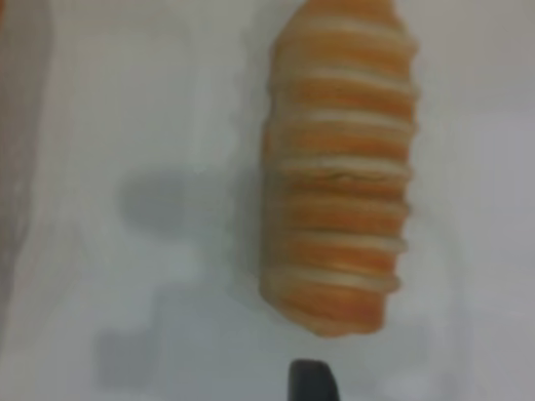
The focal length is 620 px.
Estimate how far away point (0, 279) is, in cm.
26.7
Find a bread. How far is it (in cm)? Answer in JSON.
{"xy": [341, 174], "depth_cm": 24.8}
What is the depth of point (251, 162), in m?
0.285
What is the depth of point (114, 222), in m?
0.275
